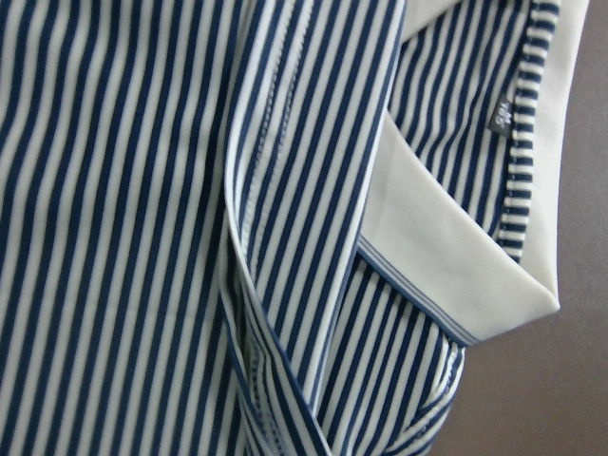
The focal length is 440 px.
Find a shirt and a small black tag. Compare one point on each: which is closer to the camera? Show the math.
Shirt: pixel (269, 216), depth ≈ 15.2 cm
Small black tag: pixel (501, 119), depth ≈ 17.5 cm
Compare the depths: 15.2 < 17.5
Closer to the camera: shirt
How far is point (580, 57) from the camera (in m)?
0.20
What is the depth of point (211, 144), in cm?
14.9
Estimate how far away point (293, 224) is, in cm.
15.2
